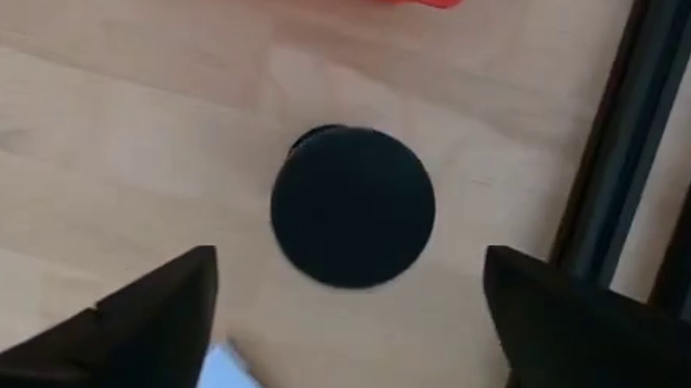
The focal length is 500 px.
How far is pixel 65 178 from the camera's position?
0.227 meters

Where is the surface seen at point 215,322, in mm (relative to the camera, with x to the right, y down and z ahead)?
(-65, 64, 243)

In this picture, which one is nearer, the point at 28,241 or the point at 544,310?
the point at 544,310

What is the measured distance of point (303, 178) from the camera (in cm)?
14.6

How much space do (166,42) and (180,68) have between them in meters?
0.013

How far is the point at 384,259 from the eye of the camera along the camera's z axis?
15.2 cm

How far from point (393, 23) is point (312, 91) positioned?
0.048 metres

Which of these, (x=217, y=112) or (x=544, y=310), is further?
(x=217, y=112)

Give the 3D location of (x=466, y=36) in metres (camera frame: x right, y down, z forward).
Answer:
(0.055, -0.073, 0.234)

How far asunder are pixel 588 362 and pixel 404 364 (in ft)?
0.611

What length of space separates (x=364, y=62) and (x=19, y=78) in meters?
0.163

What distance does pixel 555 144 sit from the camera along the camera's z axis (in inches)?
9.62

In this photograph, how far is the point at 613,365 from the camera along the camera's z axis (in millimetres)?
73

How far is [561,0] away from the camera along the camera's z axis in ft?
0.771

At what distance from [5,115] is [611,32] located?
0.942 feet

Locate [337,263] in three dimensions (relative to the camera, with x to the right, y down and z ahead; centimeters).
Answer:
(-0.3, 2.1, 15.0)

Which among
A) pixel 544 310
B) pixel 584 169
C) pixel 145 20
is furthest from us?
pixel 584 169

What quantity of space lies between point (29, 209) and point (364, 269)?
0.578 ft

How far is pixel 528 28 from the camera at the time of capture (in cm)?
23.6

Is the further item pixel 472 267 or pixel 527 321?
pixel 472 267

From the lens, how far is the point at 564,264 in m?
0.242

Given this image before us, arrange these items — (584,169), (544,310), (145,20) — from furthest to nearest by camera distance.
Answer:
(584,169)
(145,20)
(544,310)

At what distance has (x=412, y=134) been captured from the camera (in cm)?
23.8
